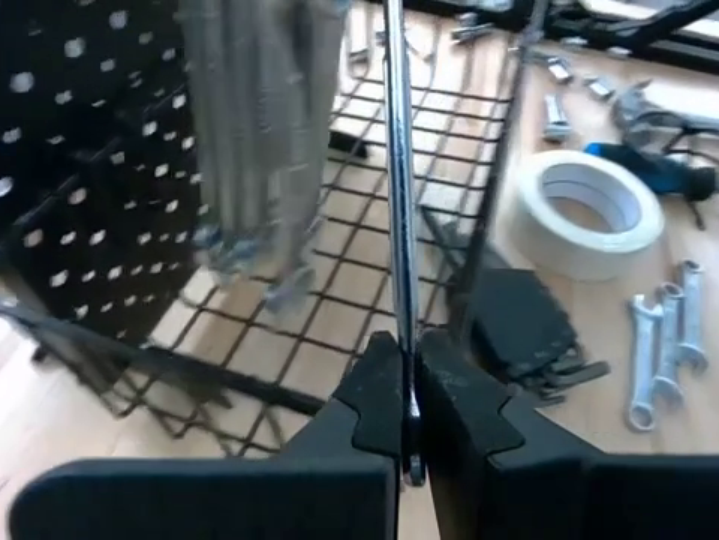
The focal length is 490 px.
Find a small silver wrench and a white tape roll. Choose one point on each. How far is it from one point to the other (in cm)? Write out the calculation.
Small silver wrench: pixel (691, 270), depth ≈ 39.0 cm
White tape roll: pixel (584, 254), depth ≈ 35.8 cm
Difference in the image plane ≈ 10.2 cm
Depth difference = 39.0 - 35.8 = 3.2 cm
Distance = √(difference in the image plane² + depth difference²) = √(10.2² + 3.2²) = 10.7 cm
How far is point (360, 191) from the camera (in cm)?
40.5
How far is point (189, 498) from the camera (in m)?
0.035
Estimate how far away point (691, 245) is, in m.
0.415
